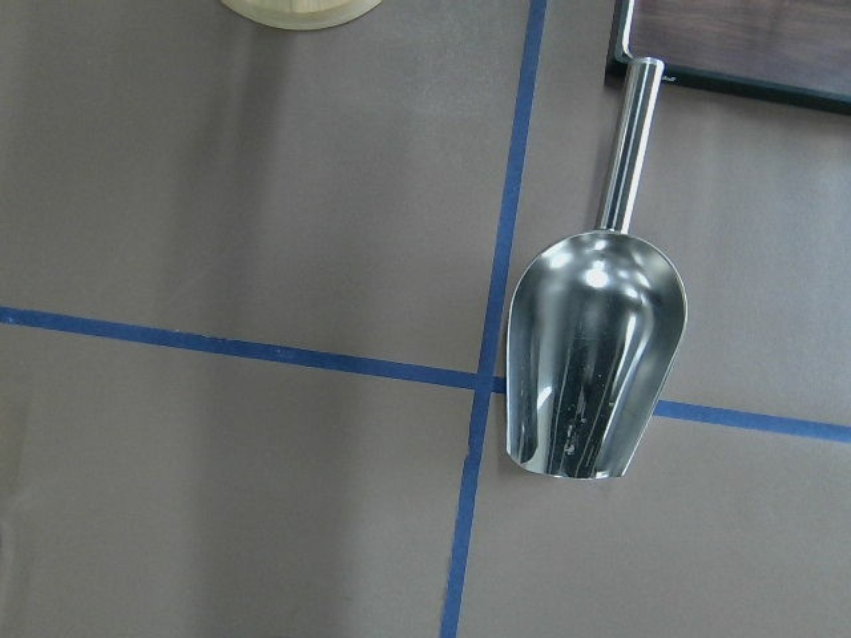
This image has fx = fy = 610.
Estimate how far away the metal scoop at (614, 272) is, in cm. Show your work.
True size ≈ 8.3 cm
Opposite edges: (545, 249), (685, 296)
Apparent size = √((685 − 545)² + (296 − 249)²) = 148 px
Depth = focal length × true size / apparent size = 610 × 8.3 / 148 = 34.2 cm
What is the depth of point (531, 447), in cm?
36.5
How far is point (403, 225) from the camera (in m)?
0.38
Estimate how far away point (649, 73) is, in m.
0.33
